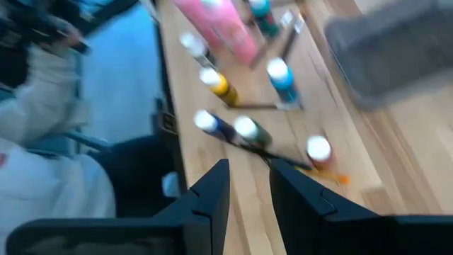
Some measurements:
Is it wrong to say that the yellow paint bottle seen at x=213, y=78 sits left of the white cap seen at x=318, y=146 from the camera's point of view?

no

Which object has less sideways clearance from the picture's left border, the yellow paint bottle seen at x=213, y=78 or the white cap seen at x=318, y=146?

the yellow paint bottle

